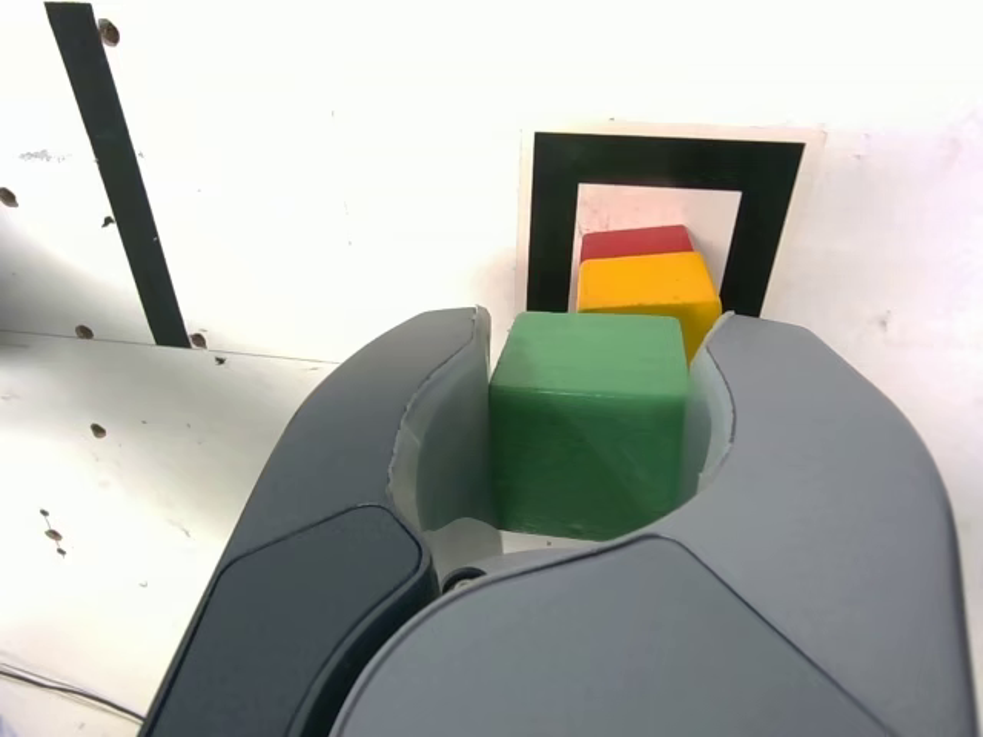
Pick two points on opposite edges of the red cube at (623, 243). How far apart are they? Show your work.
Physical span ≈ 4.0 cm
Endpoints: (581, 248), (689, 236)
Span in the image = √((689 - 581)² + (248 - 236)²) = 109 px
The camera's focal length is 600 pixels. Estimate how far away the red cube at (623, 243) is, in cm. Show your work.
Distance = focal length · physical span / span in the image = 600 · 4.0 / 109 = 22.0 cm
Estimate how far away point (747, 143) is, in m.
0.215
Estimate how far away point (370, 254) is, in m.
0.261
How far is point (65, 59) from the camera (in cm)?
23.9
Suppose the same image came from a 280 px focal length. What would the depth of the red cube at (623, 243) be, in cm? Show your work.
Distance = focal length · physical span / span in the image = 280 · 4.0 / 109 = 10.3 cm
